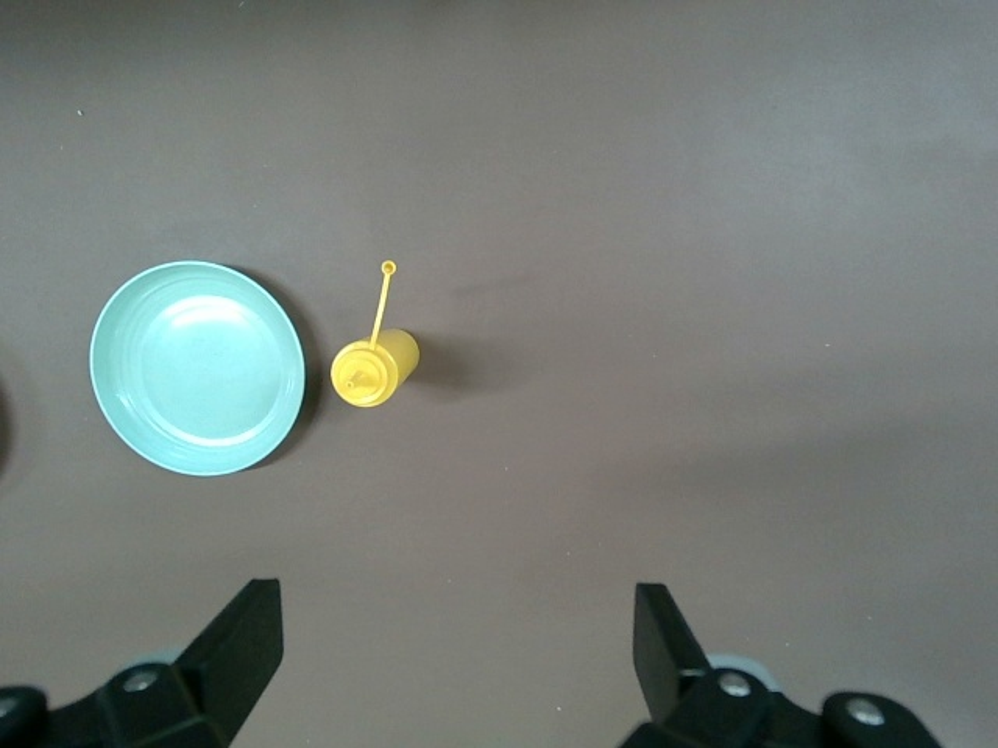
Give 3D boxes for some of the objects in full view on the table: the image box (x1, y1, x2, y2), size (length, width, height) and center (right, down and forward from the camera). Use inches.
1. yellow squeeze bottle: [331, 260, 419, 407]; [3.8, 1.9, 6.0]; [-3.8, -1.5, 19.3] in
2. turquoise plate: [90, 262, 306, 475]; [7.6, 7.5, 1.0]; [-10.9, -0.2, 22.2] in

